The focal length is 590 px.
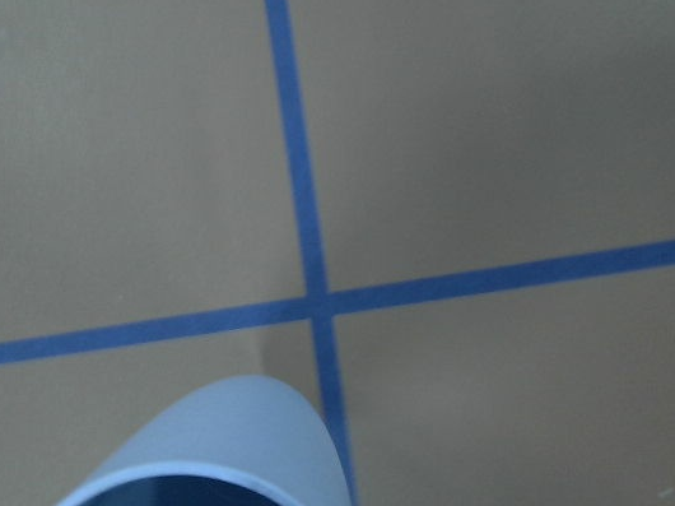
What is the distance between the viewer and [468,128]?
257 millimetres

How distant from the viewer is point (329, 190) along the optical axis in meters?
0.261

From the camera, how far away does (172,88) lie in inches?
10.22

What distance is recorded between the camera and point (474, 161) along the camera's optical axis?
0.845 feet

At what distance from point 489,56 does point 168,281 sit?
6.74 inches

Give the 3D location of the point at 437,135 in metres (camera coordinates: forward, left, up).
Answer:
(0.257, -0.043, 0.051)

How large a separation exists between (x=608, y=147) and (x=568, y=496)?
0.153 meters

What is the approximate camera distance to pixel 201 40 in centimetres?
25.7

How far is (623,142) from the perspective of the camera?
0.838ft

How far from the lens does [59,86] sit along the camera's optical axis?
0.866ft

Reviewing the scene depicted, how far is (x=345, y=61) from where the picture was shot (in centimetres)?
25.8

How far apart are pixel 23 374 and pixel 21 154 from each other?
0.102 m

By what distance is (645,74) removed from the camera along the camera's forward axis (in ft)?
0.833

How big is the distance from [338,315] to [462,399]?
6.6cm

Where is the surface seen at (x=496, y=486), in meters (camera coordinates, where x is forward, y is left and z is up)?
(0.268, -0.070, -0.103)

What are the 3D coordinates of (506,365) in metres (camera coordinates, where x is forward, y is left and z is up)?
(0.263, -0.074, -0.049)

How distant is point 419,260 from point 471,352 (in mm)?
47

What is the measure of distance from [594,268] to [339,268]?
0.355 feet
